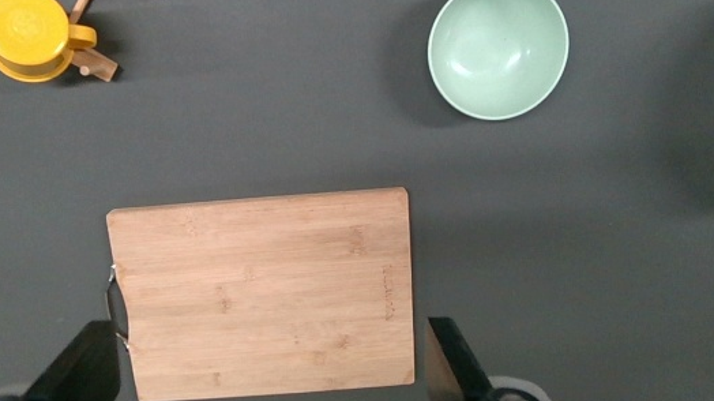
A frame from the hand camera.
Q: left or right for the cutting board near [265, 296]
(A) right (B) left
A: (B) left
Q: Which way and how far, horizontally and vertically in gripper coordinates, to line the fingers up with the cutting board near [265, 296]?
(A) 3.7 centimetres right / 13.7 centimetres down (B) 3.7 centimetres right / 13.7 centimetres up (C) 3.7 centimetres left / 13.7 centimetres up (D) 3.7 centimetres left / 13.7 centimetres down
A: (D) 3.7 centimetres left / 13.7 centimetres down
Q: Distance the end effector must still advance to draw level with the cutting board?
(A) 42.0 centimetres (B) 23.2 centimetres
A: (A) 42.0 centimetres
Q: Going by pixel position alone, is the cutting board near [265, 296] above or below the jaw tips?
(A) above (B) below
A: (A) above
